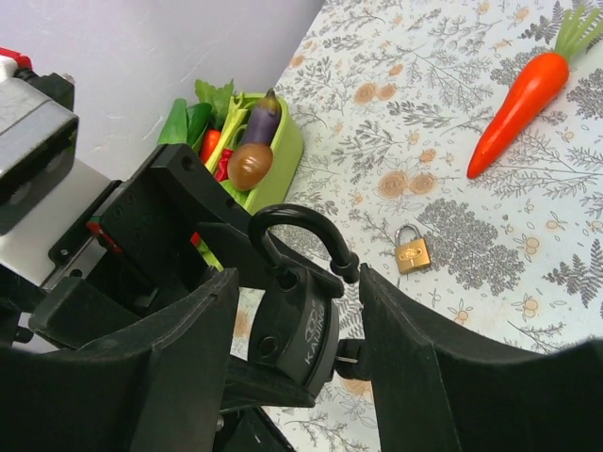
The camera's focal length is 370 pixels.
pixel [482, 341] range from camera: 7.9 centimeters
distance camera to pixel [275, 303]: 18.4 centimeters
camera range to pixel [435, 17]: 54.1 centimeters
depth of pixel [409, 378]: 8.1 centimeters
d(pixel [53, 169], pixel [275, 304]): 11.1 centimeters
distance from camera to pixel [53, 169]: 14.3 centimeters
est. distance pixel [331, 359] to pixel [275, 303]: 4.5 centimeters
